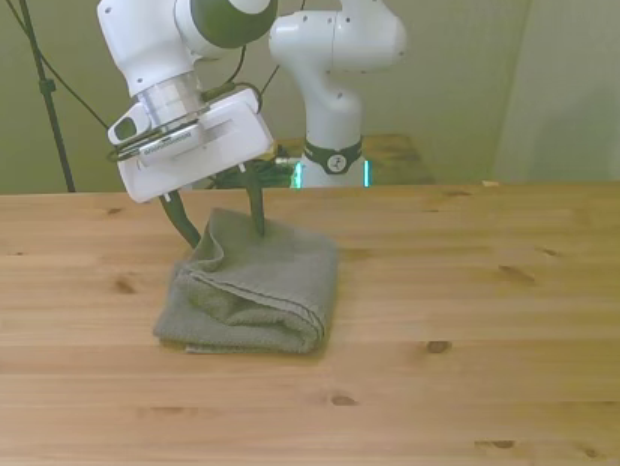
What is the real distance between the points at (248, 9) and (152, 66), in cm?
13.1
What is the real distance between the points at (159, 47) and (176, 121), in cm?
8.7
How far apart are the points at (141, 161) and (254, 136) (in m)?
0.152
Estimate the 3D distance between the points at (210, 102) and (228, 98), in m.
0.024
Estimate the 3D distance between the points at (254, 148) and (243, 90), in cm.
7.0
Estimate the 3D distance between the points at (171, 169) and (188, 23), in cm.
17.6
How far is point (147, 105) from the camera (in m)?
0.706
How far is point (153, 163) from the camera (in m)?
0.753
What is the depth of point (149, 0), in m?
0.687
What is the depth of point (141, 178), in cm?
76.2
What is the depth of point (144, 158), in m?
0.756
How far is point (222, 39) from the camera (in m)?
0.666
